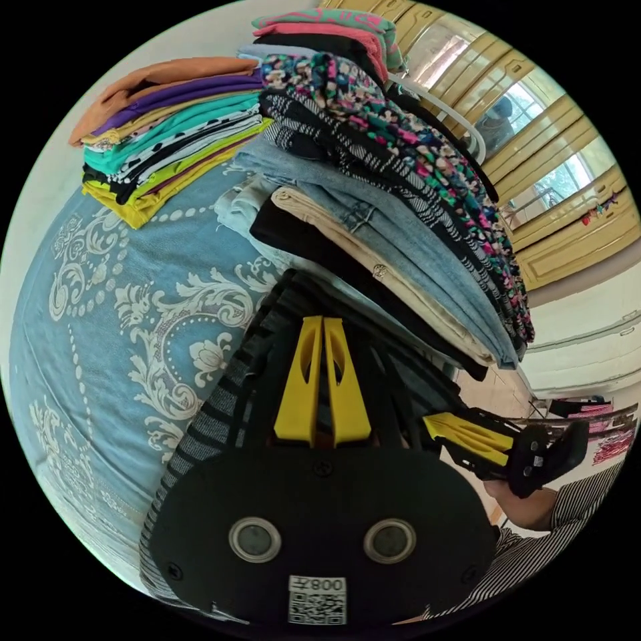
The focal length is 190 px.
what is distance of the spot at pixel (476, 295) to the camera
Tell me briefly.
About 5.8 inches.
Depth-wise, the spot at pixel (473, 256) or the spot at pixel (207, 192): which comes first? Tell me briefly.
The spot at pixel (473, 256), I think.
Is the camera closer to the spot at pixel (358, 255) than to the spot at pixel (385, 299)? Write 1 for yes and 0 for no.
1
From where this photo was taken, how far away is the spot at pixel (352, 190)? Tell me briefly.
It's 4.9 inches away.
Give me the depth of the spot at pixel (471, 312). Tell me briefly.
The spot at pixel (471, 312) sits about 6.7 inches away.
